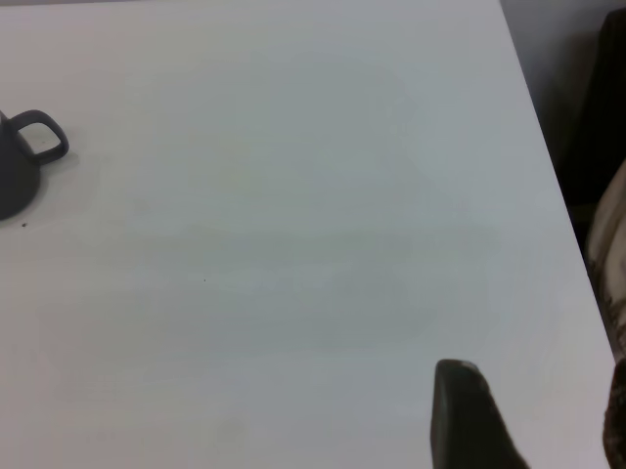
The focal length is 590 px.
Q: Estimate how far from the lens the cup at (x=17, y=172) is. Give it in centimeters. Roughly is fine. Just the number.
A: 54
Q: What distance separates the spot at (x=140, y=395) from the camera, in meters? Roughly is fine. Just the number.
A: 0.47
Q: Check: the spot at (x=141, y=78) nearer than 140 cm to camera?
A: yes
